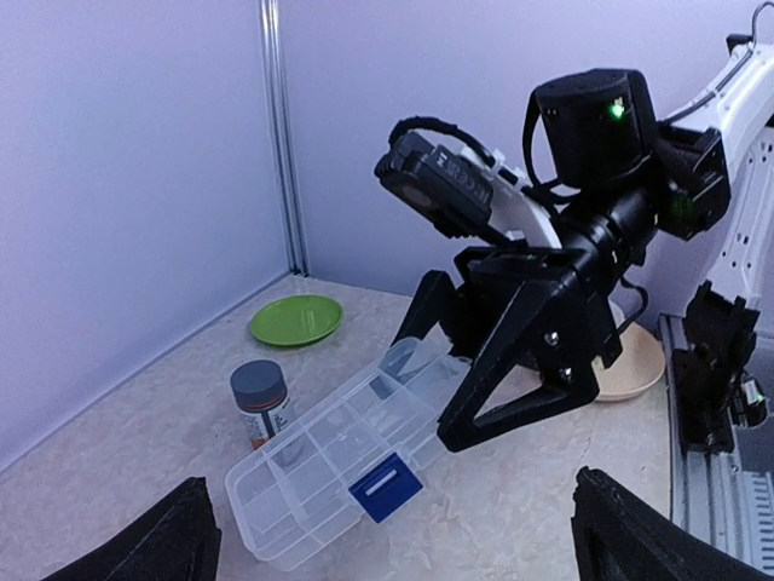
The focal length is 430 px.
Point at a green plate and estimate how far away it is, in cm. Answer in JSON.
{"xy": [302, 320], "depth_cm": 67.9}
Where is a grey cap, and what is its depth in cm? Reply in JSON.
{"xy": [259, 386], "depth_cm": 37.2}
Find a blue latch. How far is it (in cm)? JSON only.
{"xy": [385, 489], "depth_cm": 15.8}
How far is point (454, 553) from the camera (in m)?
0.314
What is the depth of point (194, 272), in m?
0.695
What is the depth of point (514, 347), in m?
0.168
